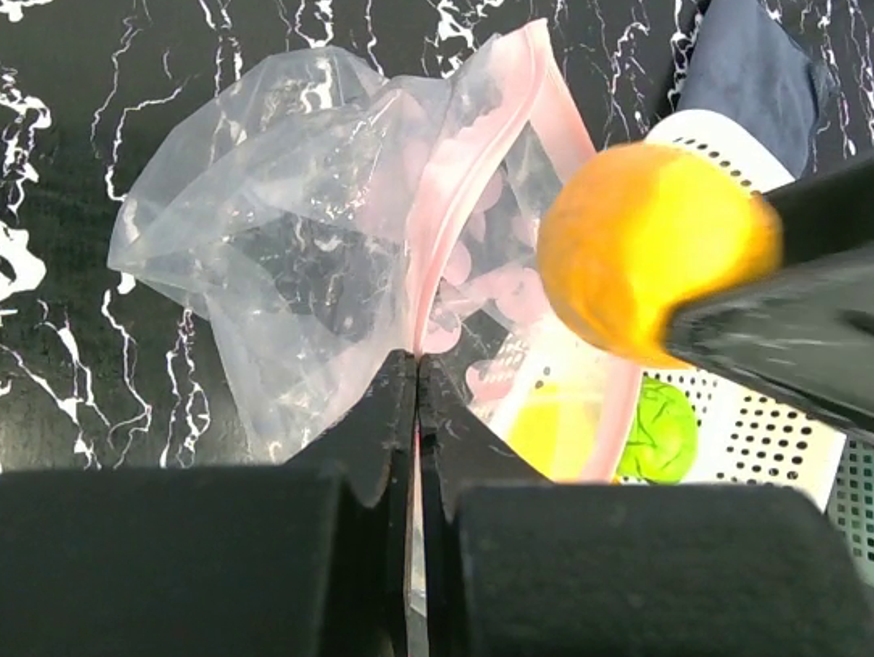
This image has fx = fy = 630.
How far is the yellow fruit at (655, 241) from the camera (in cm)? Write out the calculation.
Real size ≈ 5.0 cm
Edges: (572, 328), (723, 171)
Size in the image = sqrt((723 - 572)^2 + (328 - 171)^2) = 218 px
Depth = focal length * real size / size in the image = 630 * 5.0 / 218 = 14.4 cm
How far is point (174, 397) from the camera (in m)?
0.326
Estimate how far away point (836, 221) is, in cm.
16.8
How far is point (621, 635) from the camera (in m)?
0.029
